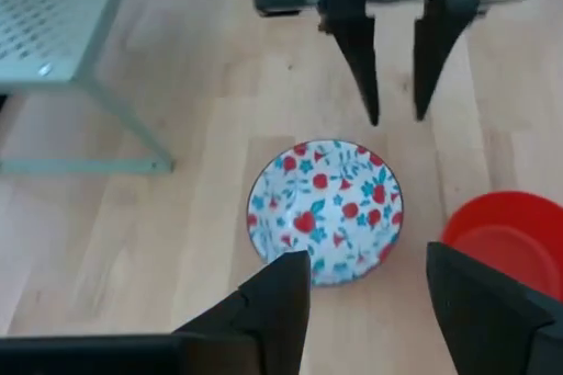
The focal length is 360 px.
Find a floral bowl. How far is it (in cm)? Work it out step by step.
Location: (325, 196)
Edges: (257, 177), (393, 241)
Apparent size = √((393 - 257)² + (241 - 177)²) = 150 px
True size ≈ 11.8 cm
Distance from the camera = focal length × true size / apparent size = 360 × 11.8 / 150 = 28.3 cm
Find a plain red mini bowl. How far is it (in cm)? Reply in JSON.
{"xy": [510, 228], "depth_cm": 30.2}
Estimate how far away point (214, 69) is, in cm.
40.4
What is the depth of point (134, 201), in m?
0.343
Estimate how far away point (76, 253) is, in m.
0.326
